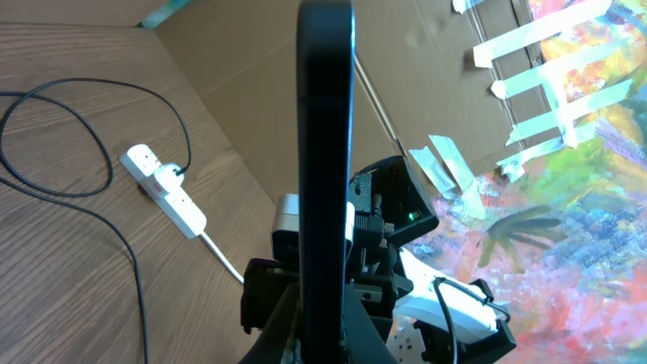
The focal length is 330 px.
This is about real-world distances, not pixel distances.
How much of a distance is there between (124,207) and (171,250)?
0.112m

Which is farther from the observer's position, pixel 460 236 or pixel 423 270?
pixel 460 236

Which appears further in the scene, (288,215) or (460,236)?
(460,236)

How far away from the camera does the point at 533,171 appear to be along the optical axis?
99.1cm

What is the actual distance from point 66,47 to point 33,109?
17.7cm

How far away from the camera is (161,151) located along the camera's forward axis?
0.702 m

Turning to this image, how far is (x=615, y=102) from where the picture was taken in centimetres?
89.5

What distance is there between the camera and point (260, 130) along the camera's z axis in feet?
3.218

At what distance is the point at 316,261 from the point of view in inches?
2.61

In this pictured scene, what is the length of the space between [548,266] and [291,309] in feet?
4.370

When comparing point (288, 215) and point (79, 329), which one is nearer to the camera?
point (288, 215)

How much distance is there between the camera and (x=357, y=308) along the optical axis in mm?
76

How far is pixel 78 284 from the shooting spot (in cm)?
44.1

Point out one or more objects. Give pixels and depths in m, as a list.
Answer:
- socket [167,190]: 0.597 m
- phone [326,121]: 0.056 m

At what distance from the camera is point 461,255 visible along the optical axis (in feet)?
3.712

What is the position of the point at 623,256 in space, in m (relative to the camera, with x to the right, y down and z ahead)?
(0.990, 0.244, 1.078)

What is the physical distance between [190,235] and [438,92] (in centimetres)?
72.6

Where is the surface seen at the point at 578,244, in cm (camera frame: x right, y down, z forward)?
(84.4, 20.4, 107.9)
